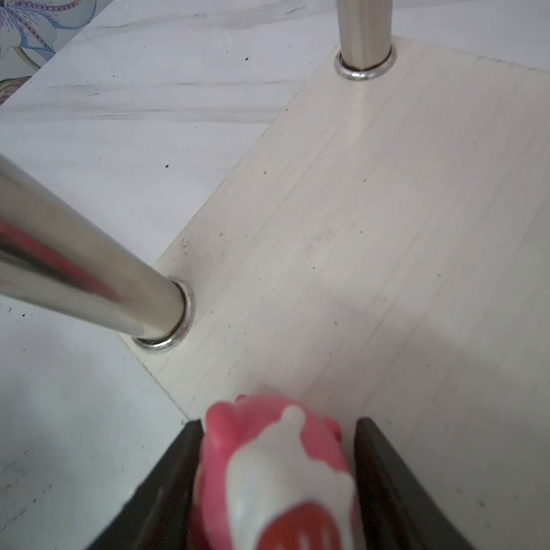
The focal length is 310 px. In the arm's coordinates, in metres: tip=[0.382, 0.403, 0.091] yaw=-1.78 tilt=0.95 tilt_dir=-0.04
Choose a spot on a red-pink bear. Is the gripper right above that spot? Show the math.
Red-pink bear: pixel (267, 457)
Spot straight below the gripper: (274, 435)
Error right in the image ≈ 0.005 m, after correcting for the viewing angle (in raw pixels, the point is left of the landing spot)
Error up in the image ≈ -0.003 m
Image right, in the arm's axes = (cos(yaw), sin(yaw)) = (cos(-1.78), sin(-1.78)) = (-0.208, -0.978)
Image up, in the arm's axes = (-sin(yaw), cos(yaw)) = (0.978, -0.208)
Move = error right × image right + error up × image up = 0.005 × (-0.208, -0.978) + (-0.003) × (0.978, -0.208) = (-0.004, -0.004) m
New position = tip + move = (0.382, 0.403) + (-0.004, -0.004) = (0.378, 0.399) m
Distance to move = √((-0.004)² + (-0.004)²) = 0.006 m
Lined up (within 0.02 m)? 0.006 < 0.02, so yes
